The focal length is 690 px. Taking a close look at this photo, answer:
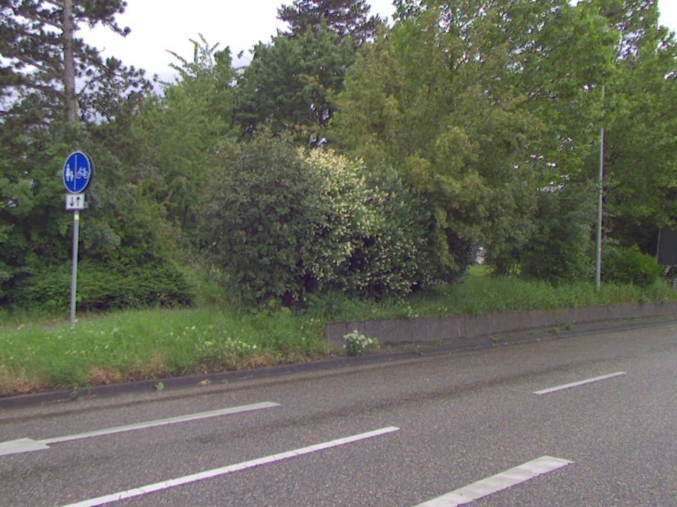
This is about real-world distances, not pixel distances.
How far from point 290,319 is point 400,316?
2968 mm

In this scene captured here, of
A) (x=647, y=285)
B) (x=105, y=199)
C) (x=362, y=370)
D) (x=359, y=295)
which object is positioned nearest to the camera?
(x=362, y=370)

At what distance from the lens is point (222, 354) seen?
9.81 m

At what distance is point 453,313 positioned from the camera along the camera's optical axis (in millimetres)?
15173

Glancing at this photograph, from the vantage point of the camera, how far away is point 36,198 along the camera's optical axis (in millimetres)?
17367

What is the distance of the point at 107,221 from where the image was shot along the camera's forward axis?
18.4 metres

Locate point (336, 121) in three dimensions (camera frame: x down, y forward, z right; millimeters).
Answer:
(-3612, 19921, -104)

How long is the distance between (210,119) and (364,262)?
80.6 ft

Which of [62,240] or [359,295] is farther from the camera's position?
[62,240]

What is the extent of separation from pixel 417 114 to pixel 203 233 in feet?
21.7

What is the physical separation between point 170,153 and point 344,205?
703 inches

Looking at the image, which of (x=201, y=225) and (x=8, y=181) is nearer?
(x=201, y=225)

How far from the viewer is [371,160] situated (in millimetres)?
15917

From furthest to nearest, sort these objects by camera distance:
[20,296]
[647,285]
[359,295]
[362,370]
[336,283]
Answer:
1. [647,285]
2. [20,296]
3. [336,283]
4. [359,295]
5. [362,370]

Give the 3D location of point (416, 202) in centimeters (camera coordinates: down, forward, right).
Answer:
(-100, 1456, 156)

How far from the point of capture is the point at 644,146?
2517 cm

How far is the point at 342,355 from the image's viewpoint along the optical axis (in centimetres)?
1173

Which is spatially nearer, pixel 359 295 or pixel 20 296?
pixel 359 295

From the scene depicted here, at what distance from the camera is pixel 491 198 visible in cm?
1524

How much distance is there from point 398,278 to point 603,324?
8258 mm

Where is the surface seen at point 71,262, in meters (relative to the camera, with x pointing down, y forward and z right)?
(0.24, 17.92, -7.17)

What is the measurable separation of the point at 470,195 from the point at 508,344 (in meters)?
3.12

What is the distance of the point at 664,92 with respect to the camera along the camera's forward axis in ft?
92.6
